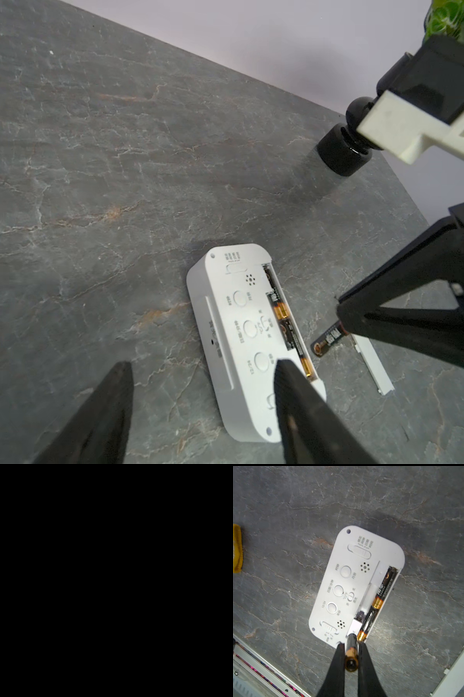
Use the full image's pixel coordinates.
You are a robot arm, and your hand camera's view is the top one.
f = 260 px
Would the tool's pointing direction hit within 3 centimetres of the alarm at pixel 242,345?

no

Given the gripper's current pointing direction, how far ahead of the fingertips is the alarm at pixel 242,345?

about 7.4 centimetres

